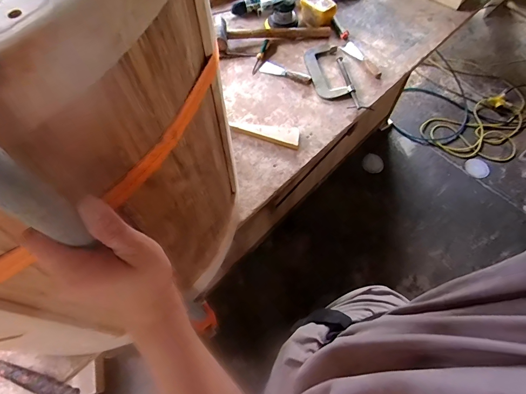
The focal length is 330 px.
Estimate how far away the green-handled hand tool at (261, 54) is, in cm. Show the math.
Opposite edges: (266, 38), (254, 74)
Actual size across the line of sight ≈ 11.2 cm
Size in the image = √((266 − 254)² + (74 − 38)²) = 38 px
Depth = focal length × actual size ÷ size in the image = 330 × 11.2 ÷ 38 = 97.3 cm
